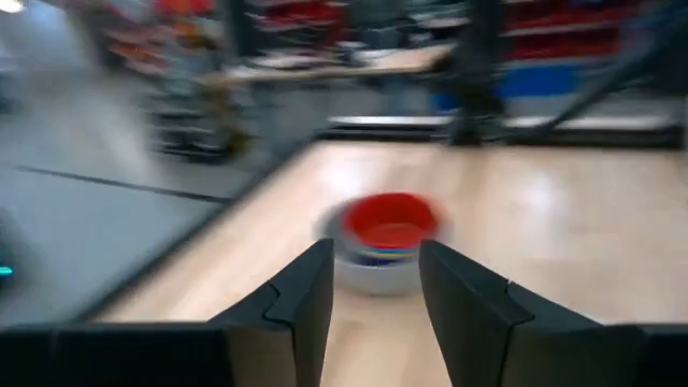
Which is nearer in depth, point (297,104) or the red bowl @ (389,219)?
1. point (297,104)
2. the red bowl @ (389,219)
2. the red bowl @ (389,219)
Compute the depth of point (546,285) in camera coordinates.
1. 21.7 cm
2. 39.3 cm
2. 39.3 cm
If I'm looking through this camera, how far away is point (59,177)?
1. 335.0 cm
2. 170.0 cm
1. 335.0 cm
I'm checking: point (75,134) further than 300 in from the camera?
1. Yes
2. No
2. No
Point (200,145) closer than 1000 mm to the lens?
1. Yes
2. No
2. No
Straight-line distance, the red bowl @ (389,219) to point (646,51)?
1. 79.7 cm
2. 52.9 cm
2. 52.9 cm
